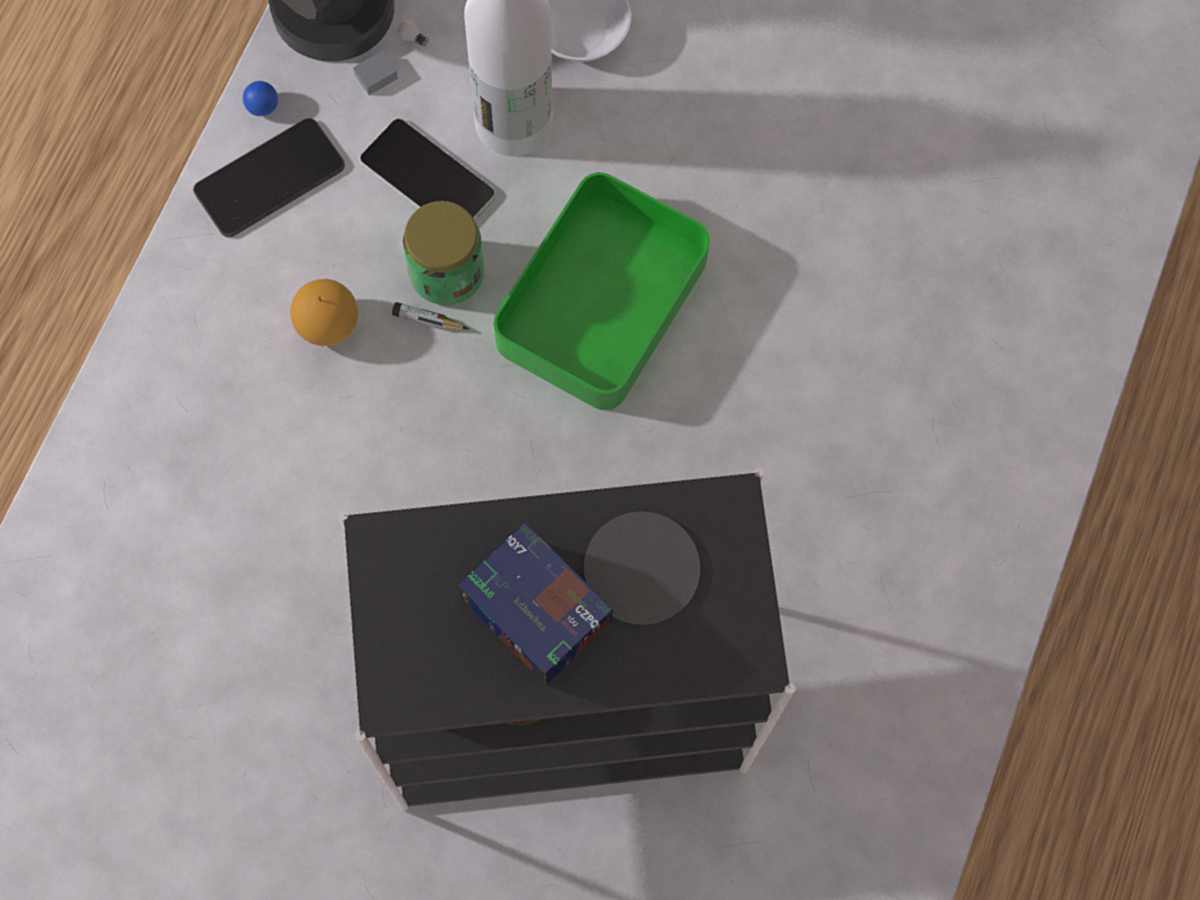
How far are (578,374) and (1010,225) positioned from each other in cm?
51.4

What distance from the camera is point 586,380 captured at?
2.086m

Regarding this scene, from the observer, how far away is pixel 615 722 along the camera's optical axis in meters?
1.680

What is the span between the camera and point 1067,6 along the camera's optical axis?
2240 millimetres

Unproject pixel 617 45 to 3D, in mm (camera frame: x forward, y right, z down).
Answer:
(2173, 20, -455)

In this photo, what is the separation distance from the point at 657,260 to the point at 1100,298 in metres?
0.490

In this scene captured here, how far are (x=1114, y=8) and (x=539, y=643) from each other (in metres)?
1.177

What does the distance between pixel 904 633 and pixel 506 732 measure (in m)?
0.522

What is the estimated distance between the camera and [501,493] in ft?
6.721

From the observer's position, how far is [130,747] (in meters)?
1.960

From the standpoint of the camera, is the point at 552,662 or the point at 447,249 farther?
the point at 447,249

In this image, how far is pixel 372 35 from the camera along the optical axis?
7.159 feet

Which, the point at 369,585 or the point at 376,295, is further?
the point at 376,295

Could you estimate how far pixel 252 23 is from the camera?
3175mm

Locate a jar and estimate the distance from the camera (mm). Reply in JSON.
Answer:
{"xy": [443, 253], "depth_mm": 2022}

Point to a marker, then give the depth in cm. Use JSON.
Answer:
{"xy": [425, 316], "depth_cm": 209.3}

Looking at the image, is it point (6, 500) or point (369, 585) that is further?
point (6, 500)

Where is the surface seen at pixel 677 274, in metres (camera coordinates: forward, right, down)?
(2.126, 0.085, -0.193)

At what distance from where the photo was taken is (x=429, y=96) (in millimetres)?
2191
